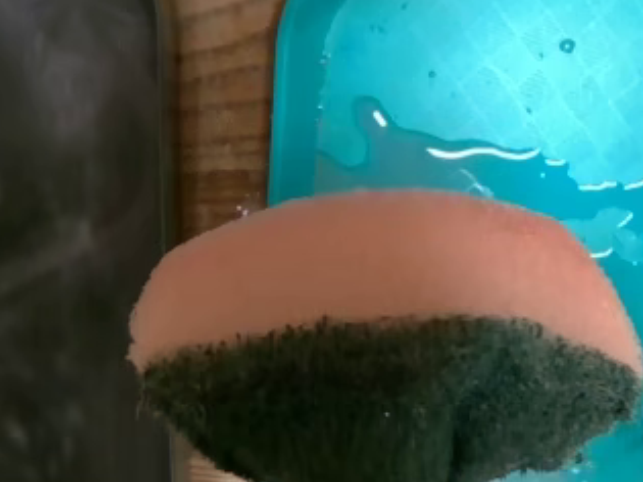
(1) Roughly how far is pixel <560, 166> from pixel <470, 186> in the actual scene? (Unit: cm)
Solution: 3.3 cm
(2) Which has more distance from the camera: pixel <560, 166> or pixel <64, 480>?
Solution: Pixel <64, 480>
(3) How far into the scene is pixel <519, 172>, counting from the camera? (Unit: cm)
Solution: 23.9 cm
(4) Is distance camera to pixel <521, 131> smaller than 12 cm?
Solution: No
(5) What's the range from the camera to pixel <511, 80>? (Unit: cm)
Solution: 23.0 cm
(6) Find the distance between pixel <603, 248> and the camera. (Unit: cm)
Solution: 24.2 cm
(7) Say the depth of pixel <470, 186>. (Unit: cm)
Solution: 24.2 cm
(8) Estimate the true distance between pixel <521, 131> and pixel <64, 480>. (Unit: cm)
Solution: 24.1 cm
